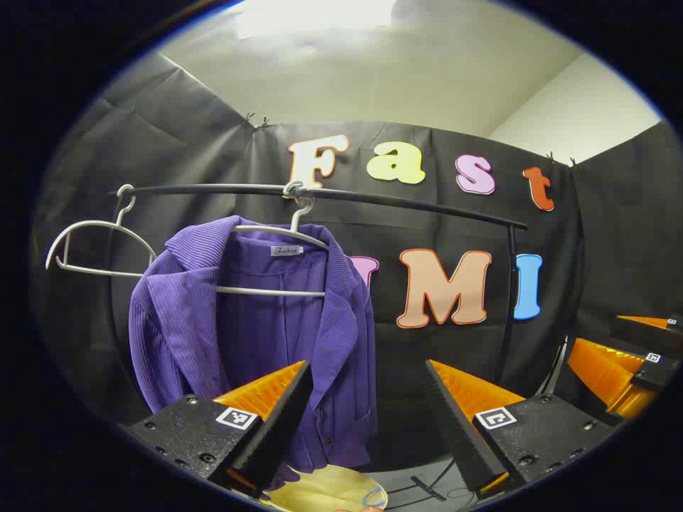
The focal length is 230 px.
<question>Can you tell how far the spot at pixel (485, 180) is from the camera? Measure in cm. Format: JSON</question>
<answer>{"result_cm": 72.3}</answer>
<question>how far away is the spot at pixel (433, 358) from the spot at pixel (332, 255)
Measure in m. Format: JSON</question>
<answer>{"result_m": 0.570}</answer>
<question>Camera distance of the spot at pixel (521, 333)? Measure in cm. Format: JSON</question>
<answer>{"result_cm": 58.3}</answer>
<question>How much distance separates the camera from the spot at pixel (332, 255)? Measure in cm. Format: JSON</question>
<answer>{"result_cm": 34.9}</answer>
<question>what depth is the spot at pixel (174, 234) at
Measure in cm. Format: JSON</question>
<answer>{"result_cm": 57.9}</answer>
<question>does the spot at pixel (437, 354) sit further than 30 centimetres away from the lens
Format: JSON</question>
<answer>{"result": true}</answer>
